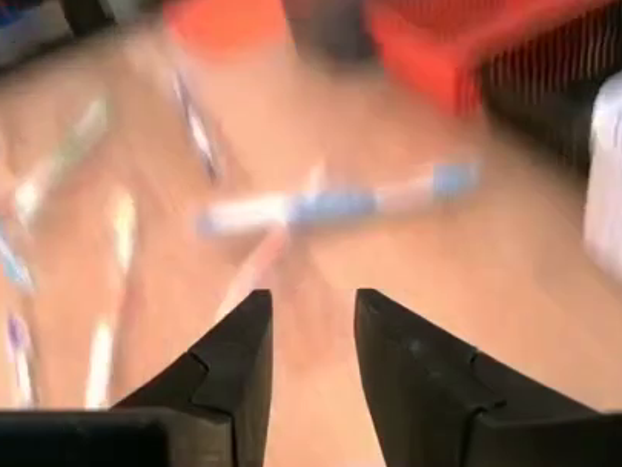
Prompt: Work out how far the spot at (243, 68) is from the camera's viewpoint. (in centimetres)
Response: About 50.0 centimetres from the camera.

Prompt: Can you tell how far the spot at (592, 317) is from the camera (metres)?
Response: 0.260 metres or so.

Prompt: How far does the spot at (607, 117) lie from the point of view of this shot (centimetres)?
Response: Somewhere near 23.7 centimetres.

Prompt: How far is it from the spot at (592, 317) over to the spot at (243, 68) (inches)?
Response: Straight line: 15.0 inches.

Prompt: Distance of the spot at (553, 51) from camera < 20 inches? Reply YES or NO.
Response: YES

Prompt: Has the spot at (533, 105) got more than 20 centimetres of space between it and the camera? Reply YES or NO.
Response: YES

